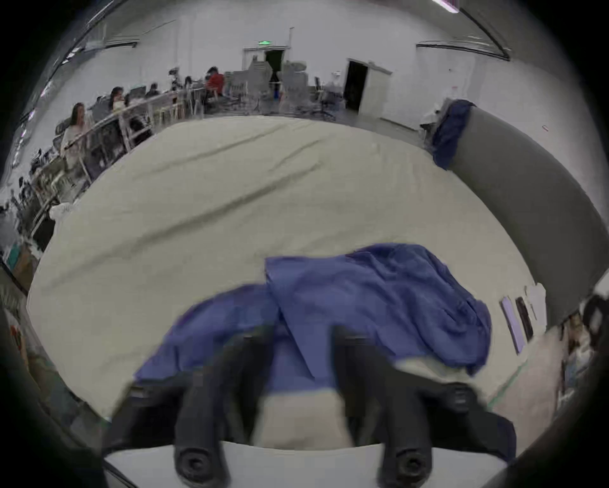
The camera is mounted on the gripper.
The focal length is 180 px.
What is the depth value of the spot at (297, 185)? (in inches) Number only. 16.7
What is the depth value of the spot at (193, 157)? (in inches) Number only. 19.1
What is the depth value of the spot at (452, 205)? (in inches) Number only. 20.5
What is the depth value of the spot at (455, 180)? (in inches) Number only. 29.6
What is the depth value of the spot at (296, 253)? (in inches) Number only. 11.5
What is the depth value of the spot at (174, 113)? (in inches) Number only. 117.1
